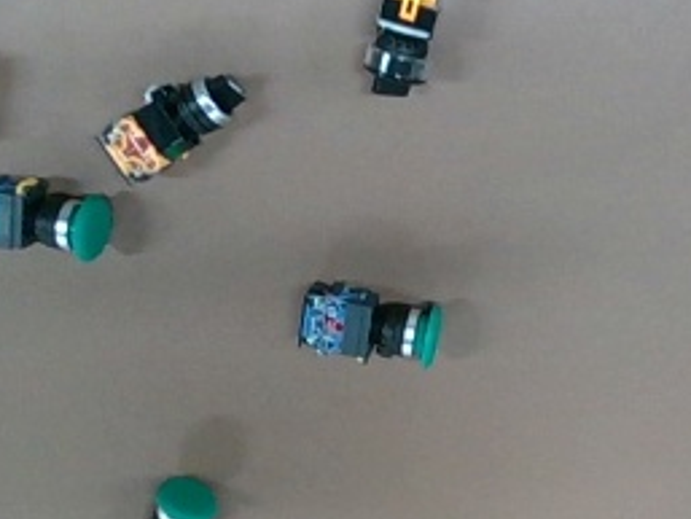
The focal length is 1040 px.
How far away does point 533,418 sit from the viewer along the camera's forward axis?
63.3 cm

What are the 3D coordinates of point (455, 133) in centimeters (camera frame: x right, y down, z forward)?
(6.3, -7.1, 58.7)

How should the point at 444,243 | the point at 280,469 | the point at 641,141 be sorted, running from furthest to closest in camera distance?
the point at 280,469 > the point at 444,243 > the point at 641,141

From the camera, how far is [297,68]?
1.940 feet

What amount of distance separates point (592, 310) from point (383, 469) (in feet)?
0.550

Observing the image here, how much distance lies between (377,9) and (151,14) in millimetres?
123

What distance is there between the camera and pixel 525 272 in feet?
1.986

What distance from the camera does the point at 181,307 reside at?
2.122ft

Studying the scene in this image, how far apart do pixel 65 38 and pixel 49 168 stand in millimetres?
75

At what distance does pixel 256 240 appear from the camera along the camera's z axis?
626 mm

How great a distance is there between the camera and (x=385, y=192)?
0.604m

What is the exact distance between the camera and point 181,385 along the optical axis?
663 millimetres

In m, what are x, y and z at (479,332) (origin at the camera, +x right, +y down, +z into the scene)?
(0.081, 0.044, 0.621)

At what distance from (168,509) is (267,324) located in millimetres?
128

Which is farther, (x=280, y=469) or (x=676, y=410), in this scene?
(x=280, y=469)

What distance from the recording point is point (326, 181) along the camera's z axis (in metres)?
0.608

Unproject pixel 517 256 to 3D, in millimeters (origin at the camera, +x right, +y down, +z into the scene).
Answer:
(101, -1, 603)

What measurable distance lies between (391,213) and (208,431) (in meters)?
0.183

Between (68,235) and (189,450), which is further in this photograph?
(189,450)

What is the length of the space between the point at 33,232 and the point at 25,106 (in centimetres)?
7.1

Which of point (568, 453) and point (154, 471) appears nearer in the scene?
point (568, 453)

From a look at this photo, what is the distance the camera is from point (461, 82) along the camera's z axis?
57.8cm

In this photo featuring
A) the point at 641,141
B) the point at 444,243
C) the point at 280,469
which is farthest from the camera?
the point at 280,469
